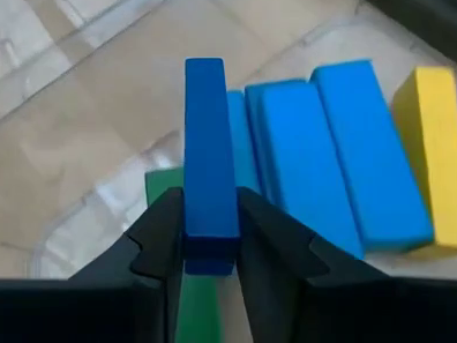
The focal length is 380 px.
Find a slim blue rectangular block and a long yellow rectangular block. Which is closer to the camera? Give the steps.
Slim blue rectangular block: at (205, 158), depth: about 10.9 cm
Long yellow rectangular block: at (437, 153), depth: about 14.9 cm
Comparison: 10.9 < 14.9
Closer: slim blue rectangular block
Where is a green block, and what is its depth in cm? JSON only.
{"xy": [160, 179], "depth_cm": 16.6}
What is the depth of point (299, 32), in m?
0.212
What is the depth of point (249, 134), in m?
0.169
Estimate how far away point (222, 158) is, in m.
0.109
